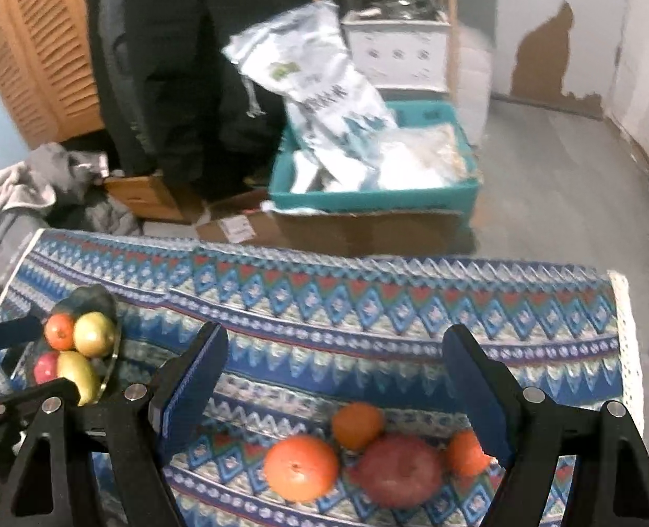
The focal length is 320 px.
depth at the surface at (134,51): 425 mm
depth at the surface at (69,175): 745 mm
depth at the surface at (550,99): 1154 mm
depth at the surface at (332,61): 518 mm
